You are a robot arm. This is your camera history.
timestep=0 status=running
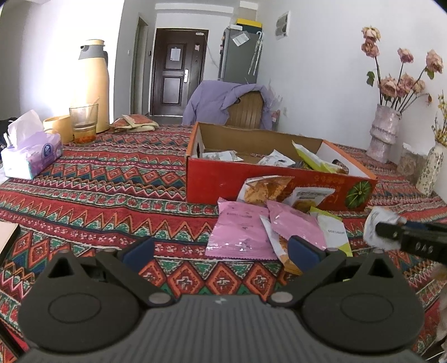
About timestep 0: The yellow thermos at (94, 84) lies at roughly 490mm from the camera.
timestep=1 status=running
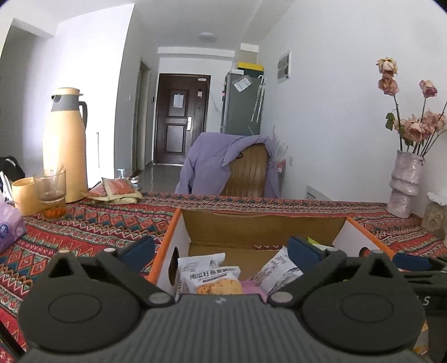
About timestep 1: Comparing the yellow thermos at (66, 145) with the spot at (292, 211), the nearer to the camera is the yellow thermos at (66, 145).
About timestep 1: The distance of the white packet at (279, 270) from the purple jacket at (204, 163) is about 957mm.
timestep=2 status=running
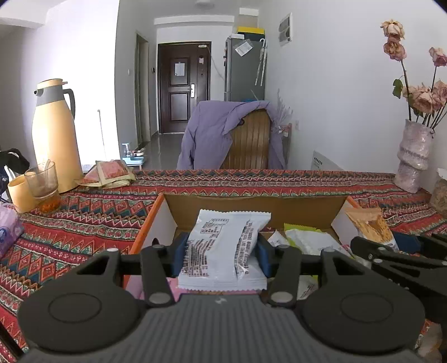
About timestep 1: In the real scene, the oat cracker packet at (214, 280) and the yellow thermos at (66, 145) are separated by 495mm, point to point.
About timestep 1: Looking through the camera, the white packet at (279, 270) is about 249mm away.
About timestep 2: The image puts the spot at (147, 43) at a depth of 3106mm.
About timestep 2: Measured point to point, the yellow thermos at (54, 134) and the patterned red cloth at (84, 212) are 231mm apart.
